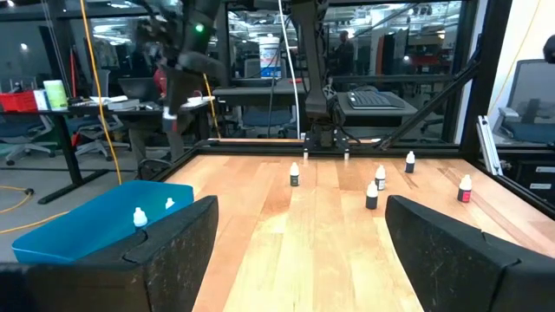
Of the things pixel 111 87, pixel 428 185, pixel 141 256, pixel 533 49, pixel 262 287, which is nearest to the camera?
pixel 141 256

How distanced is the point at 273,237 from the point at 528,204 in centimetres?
46.2

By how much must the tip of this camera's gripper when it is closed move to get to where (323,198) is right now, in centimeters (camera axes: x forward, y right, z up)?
(41.8, 7.2, -5.7)

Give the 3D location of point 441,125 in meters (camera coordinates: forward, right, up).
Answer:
(0.891, 0.517, 0.107)

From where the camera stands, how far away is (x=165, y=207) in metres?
0.446

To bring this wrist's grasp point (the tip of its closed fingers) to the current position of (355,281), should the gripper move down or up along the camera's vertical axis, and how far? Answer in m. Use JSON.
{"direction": "down", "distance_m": 0.125}

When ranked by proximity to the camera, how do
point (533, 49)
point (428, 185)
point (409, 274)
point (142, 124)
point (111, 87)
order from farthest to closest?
point (111, 87), point (142, 124), point (533, 49), point (428, 185), point (409, 274)

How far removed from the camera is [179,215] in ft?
0.279

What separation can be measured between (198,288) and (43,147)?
3.873 metres

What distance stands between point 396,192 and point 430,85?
2224mm

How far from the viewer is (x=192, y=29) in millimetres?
401

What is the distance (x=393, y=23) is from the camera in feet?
8.835

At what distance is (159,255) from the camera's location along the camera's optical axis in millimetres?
65

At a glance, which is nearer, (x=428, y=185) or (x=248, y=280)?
(x=248, y=280)

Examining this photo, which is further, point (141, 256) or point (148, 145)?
point (148, 145)

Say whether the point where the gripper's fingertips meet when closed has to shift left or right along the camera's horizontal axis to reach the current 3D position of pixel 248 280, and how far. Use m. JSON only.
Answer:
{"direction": "left", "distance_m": 0.048}

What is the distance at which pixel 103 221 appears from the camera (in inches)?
17.03

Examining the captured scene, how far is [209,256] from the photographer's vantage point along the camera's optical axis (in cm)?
9.7

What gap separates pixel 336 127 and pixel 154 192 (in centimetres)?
48.0

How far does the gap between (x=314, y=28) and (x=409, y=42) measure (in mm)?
2568

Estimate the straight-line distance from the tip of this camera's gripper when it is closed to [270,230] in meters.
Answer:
0.336

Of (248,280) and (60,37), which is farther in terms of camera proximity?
(60,37)

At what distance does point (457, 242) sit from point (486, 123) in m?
0.738

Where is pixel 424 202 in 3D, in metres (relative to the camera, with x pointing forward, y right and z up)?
(0.504, 0.261, -0.079)

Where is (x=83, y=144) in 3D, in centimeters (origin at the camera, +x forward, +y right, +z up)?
(315.4, -222.5, 16.3)

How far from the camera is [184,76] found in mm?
416

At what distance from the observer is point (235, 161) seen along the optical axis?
2.421 feet
